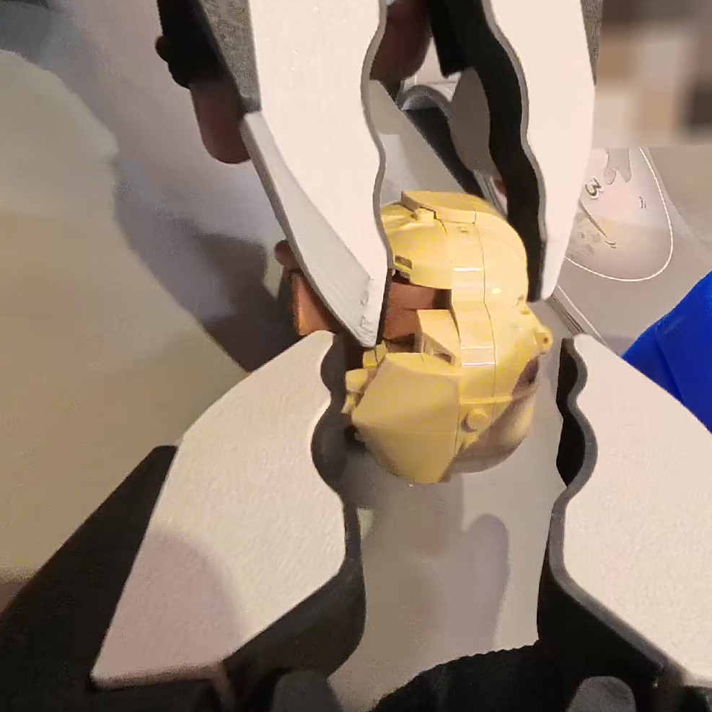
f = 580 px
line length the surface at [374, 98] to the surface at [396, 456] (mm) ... 221
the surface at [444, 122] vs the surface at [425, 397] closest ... surface at [425, 397]
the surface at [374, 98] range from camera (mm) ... 296
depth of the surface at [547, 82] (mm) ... 137
